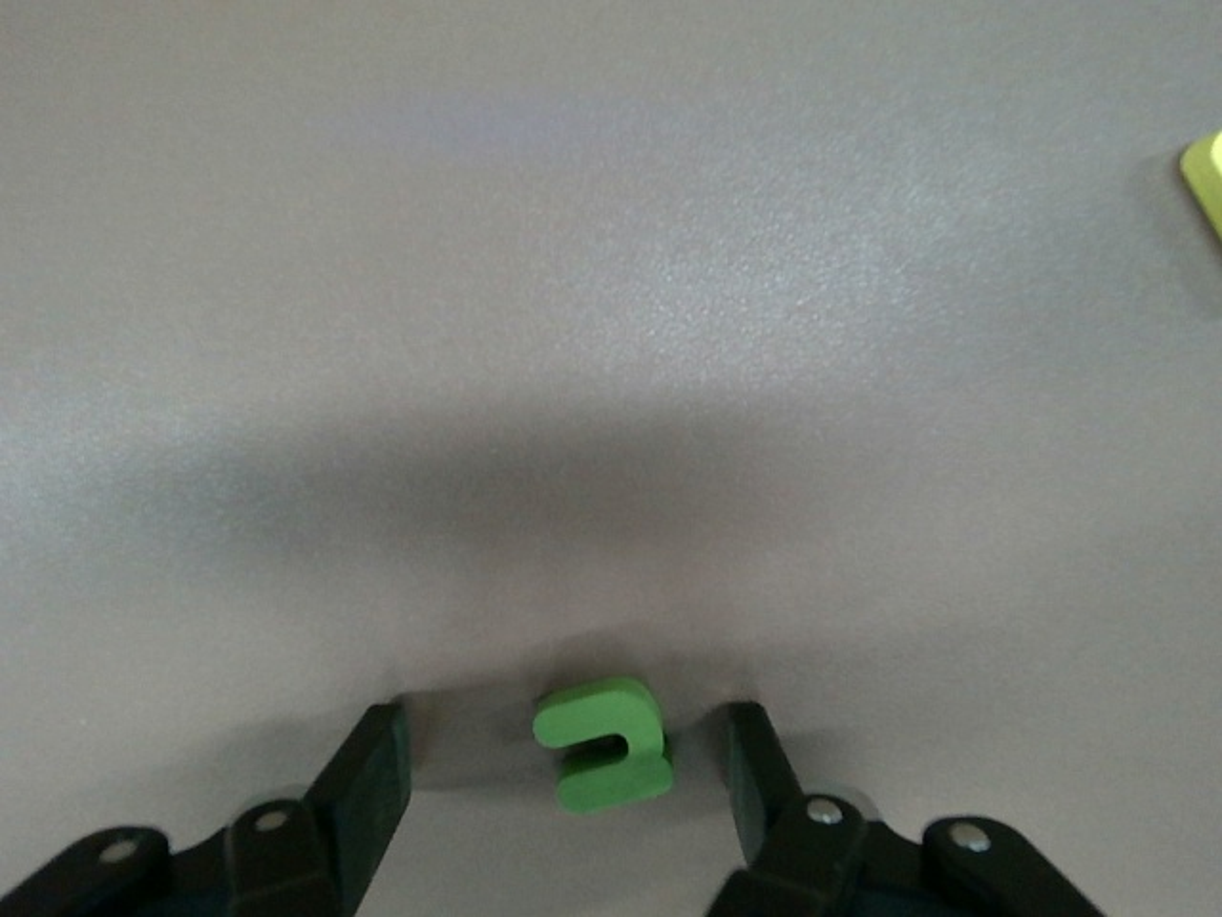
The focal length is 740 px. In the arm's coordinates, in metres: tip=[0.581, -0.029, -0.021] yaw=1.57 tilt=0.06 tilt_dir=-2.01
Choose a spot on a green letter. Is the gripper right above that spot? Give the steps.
Green letter: at (640, 713)
Going straight down, the gripper lands at: (566, 730)
Error right in the picture ≈ 0.017 m
Error up in the picture ≈ 0.013 m
Picture right, in the arm's axes = (cos(yaw), sin(yaw)) = (cos(1.57), sin(1.57)) = (0.001, 1.000)
Picture up, in the arm's axes = (-sin(yaw), cos(yaw)) = (-1.000, 0.001)
Move = error right · picture right + error up · picture up = 0.017 · (0.001, 1.000) + 0.013 · (-1.000, 0.001) = (-0.013, 0.017) m
Target = tip + move = (0.581, -0.029) + (-0.013, 0.017) = (0.568, -0.012) m
Distance to move = √((-0.013)² + 0.017²) = 0.021 m
Lined up (within 0.02 m)? 0.021 ≥ 0.02, so no
